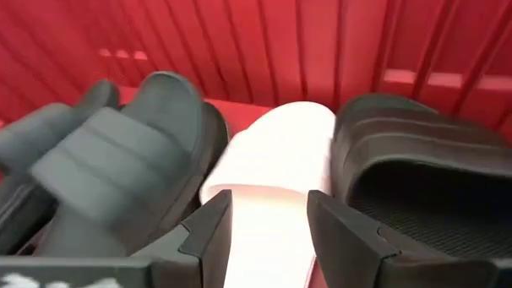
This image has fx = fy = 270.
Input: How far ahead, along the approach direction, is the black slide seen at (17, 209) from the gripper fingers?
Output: ~3.6 in
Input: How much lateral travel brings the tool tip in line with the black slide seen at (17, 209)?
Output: 7.6 in left
